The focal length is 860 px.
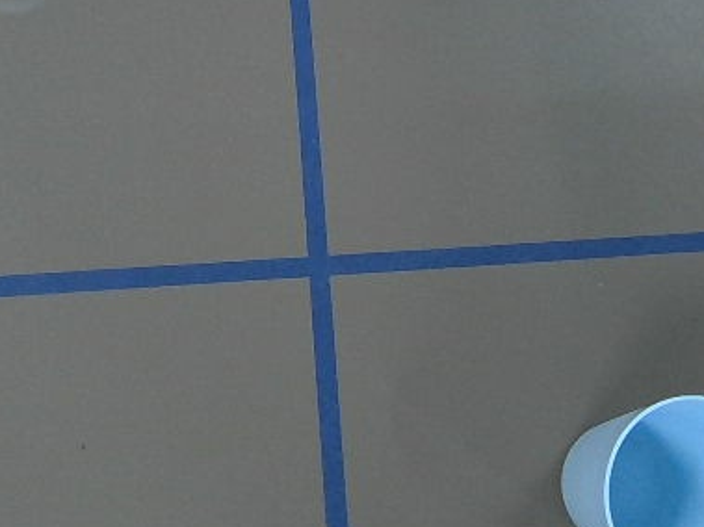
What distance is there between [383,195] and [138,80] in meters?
0.14

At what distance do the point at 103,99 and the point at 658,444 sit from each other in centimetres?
31.8

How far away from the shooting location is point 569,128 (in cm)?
44.9

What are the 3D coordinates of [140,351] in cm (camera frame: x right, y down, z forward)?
(-9.9, 4.1, 40.9)

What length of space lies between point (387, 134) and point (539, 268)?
103 millimetres

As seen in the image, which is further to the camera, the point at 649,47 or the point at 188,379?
the point at 649,47

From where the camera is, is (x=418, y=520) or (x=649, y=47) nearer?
(x=418, y=520)

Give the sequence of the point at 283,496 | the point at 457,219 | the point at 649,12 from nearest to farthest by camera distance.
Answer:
the point at 283,496, the point at 457,219, the point at 649,12

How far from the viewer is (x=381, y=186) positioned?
43.4 cm

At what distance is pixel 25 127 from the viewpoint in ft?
1.39

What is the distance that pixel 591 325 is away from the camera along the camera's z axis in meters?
0.43

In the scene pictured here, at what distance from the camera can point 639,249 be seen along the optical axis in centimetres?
44.1

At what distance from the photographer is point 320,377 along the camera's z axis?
415 millimetres

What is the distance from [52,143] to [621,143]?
0.953ft

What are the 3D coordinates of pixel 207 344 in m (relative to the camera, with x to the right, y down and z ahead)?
(-0.068, 0.038, 0.413)

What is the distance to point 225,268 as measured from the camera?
42.0 cm

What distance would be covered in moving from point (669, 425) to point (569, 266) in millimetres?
90

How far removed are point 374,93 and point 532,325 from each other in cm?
14.3

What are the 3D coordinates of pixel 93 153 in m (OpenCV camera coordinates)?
(-0.127, -0.054, 0.423)

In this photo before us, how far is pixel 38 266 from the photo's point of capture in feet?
1.35

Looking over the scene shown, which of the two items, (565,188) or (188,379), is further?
(565,188)

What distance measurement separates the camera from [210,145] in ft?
1.41

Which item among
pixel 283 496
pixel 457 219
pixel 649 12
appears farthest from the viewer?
pixel 649 12
